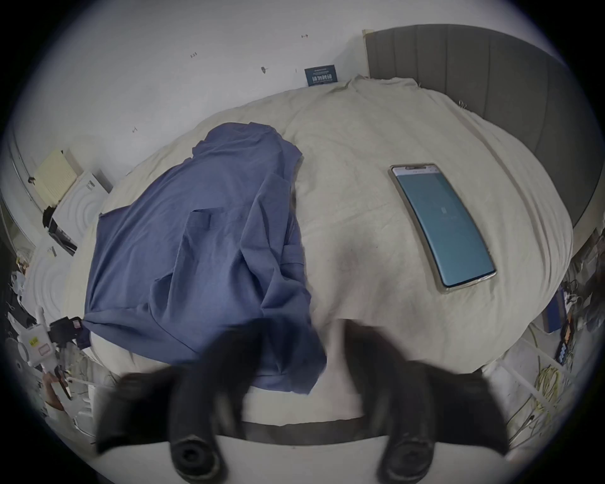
the spot at x=221, y=316 depth (from camera) (metres) = 0.18
camera depth of the spot at x=350, y=265 (metres) = 0.16
depth reading for the spot at x=309, y=176 (metres) = 0.23
lens-to-spot at x=278, y=208 distance (metres) = 0.23
the spot at x=285, y=275 camera depth (metres) = 0.18
depth at the spot at x=388, y=205 (metres) = 0.18
